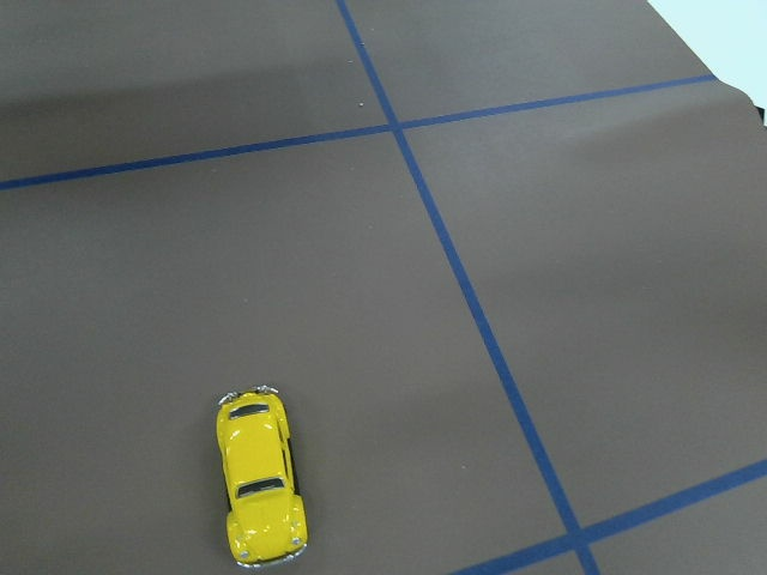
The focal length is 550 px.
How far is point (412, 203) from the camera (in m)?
0.51
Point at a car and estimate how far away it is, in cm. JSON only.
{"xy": [267, 532], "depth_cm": 33.9}
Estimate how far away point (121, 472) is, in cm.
36.8
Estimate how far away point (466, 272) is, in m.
0.48
